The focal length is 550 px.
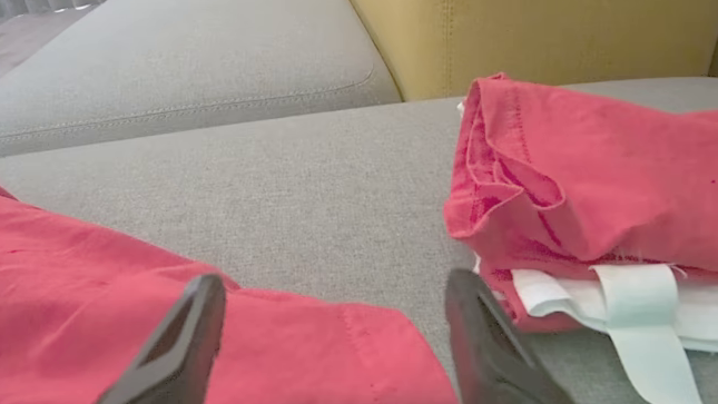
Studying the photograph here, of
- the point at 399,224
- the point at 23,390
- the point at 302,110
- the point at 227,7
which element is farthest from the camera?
the point at 227,7

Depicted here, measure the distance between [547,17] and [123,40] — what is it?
0.550 metres

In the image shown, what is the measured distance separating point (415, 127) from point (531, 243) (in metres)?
0.191

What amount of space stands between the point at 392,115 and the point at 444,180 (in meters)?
0.134

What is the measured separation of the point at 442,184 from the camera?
0.302 metres

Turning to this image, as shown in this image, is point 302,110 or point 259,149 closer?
point 259,149

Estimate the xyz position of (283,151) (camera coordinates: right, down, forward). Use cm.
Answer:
(-5.0, -3.2, 36.0)

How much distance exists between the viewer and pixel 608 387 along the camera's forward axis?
185mm

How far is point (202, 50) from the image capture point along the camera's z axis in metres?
0.683

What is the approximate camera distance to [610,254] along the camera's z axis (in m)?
0.206

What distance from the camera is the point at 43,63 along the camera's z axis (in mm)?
734

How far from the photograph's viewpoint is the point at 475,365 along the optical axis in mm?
86

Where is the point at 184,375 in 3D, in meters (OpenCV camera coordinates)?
(-0.027, 0.026, 0.080)

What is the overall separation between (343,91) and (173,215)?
1.226ft

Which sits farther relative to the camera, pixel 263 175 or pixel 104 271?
pixel 263 175

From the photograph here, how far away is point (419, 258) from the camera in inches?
9.70

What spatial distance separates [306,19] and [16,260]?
695 mm

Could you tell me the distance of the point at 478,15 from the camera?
544 mm

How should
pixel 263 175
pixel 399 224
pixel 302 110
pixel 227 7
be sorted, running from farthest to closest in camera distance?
pixel 227 7
pixel 302 110
pixel 263 175
pixel 399 224

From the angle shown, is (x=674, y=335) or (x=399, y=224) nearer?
(x=674, y=335)

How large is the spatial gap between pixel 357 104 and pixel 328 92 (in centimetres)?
3.6

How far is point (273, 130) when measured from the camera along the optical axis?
16.02 inches

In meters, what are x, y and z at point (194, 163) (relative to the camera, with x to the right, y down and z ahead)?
(-0.108, -0.025, 0.358)
